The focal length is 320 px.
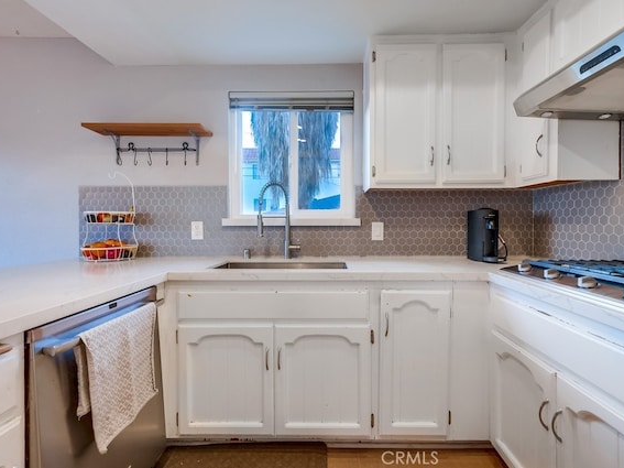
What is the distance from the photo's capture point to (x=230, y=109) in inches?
82.0

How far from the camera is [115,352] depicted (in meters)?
1.10

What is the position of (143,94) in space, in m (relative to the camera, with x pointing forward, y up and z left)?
(2.08, 0.90, 1.09)

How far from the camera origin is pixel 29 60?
2.08m

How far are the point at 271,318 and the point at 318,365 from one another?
31 cm

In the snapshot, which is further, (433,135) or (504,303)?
(433,135)

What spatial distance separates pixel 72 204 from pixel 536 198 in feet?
9.73

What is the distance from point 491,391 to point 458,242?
87 cm

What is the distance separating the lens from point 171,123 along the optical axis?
1944mm

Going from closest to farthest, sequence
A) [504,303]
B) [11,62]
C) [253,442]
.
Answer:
[504,303] < [253,442] < [11,62]

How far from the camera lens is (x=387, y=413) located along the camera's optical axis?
1490 mm

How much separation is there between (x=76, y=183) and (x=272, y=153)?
129 centimetres

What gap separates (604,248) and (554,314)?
28.5 inches

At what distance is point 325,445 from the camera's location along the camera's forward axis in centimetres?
158

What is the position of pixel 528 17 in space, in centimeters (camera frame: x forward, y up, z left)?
(155, 107, -107)

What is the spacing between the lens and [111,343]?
42.5 inches

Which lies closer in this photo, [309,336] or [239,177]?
[309,336]

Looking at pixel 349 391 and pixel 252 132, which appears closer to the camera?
pixel 349 391

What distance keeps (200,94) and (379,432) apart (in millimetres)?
2190

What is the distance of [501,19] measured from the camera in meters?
1.57

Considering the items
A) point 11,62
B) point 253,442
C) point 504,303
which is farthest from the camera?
point 11,62

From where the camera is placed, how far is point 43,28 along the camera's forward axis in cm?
199

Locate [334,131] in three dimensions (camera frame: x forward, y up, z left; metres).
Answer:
(2.12, 0.68, -0.15)
